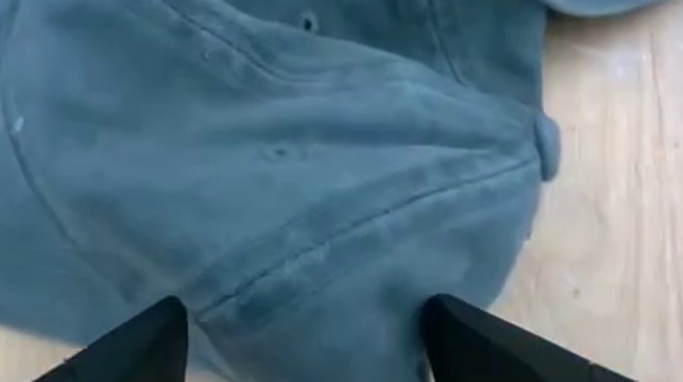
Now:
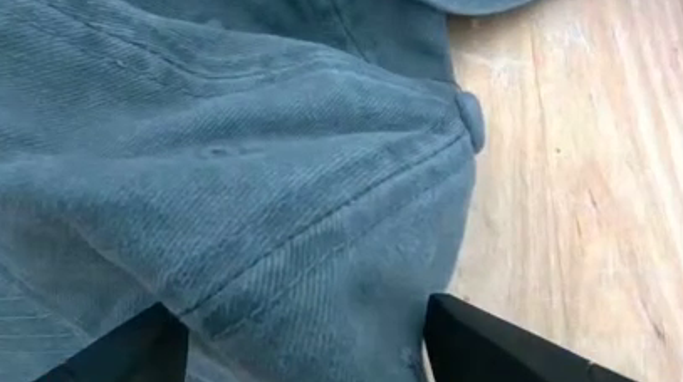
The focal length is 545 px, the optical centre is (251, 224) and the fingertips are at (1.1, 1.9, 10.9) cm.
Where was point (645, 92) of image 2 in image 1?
out of view
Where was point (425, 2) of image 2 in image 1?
[541, 2]
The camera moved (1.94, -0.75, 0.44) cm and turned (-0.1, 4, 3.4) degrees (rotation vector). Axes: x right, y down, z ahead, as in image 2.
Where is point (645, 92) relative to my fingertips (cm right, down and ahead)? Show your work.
Same point in image 1: out of view, so can't triangulate
Estimated depth ≈ 15.9 cm
Right of the camera = (x − centre x) × depth / focal length = (645 − 251) × 15.9 / 545 = 11.5 cm
Down from the camera = (y − centre y) × depth / focal length = (92 − 224) × 15.9 / 545 = -3.9 cm
From the fingertips = (right, down, depth) − fingertips = (11.5, -3.9, 15.9) − (1.1, 1.9, 10.9) = (10.4, -5.8, 5.0) cm
Between the fingers? no
